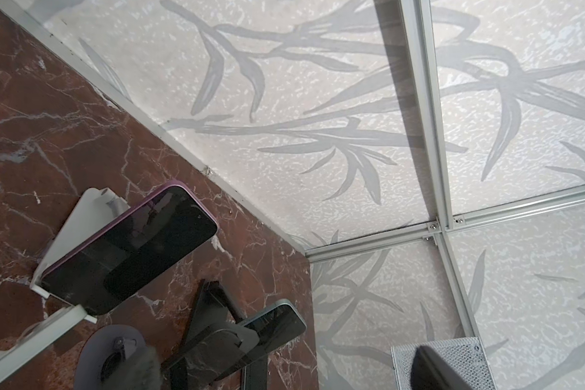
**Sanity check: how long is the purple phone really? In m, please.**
0.147 m.

